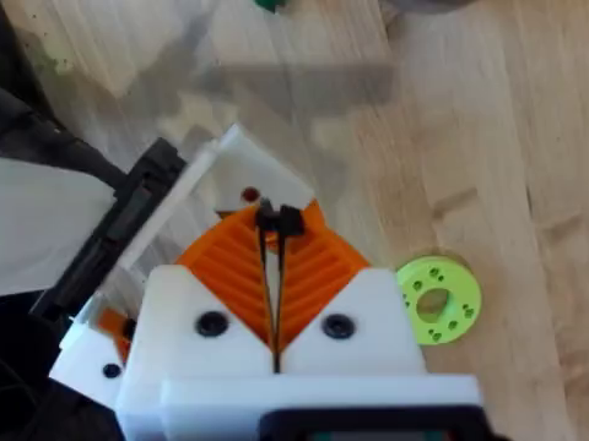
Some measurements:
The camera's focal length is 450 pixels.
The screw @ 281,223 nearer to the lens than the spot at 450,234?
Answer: yes
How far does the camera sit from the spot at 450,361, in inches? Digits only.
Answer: 18.7
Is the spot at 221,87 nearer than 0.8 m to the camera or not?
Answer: yes
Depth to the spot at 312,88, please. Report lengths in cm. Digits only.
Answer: 38.2
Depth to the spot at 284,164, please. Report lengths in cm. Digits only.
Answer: 21.7
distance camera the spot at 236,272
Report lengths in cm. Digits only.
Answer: 16.8
